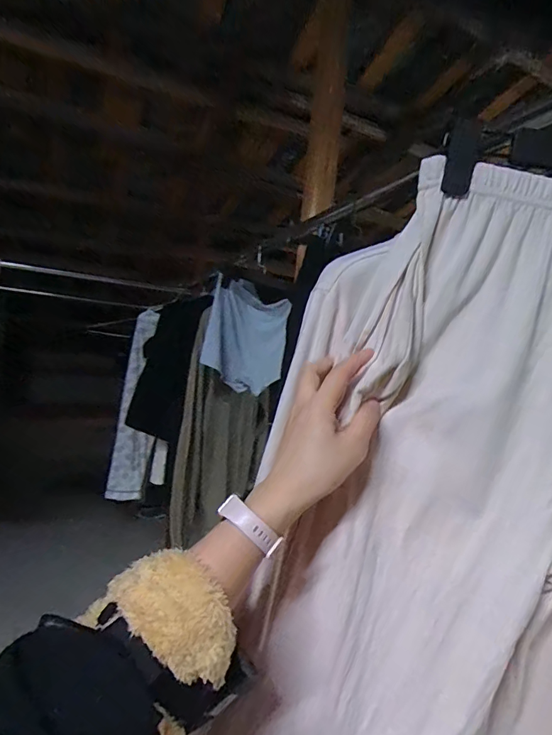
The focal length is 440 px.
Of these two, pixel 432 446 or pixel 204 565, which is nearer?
pixel 204 565

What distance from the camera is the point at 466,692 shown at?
37.3cm

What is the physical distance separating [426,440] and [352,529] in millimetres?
106

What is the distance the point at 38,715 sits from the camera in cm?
23.1

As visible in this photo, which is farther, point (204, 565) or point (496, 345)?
point (496, 345)

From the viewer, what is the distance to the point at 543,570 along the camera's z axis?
0.37 m

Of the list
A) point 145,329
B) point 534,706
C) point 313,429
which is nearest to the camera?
point 313,429

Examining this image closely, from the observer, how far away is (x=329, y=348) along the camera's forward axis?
443 mm

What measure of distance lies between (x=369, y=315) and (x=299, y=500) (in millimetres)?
180

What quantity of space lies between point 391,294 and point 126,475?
2054 mm

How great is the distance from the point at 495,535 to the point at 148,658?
11.77 inches

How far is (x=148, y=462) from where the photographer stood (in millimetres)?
2183

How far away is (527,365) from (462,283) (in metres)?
0.09

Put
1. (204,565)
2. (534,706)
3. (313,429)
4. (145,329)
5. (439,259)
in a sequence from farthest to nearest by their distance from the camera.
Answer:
1. (145,329)
2. (534,706)
3. (439,259)
4. (313,429)
5. (204,565)

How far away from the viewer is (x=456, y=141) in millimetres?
381

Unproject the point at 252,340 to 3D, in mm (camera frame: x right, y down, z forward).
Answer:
(-64, -73, 1189)

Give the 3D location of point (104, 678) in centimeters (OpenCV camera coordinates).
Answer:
(-10.0, 18.2, 25.5)

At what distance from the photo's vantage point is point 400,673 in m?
0.40

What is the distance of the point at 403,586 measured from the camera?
0.40m

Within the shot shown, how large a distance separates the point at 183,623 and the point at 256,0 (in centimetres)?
194.3

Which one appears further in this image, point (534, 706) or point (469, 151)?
point (534, 706)

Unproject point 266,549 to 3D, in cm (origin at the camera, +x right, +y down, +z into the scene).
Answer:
(-0.7, 13.9, 33.4)

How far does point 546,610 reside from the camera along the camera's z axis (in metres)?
0.39
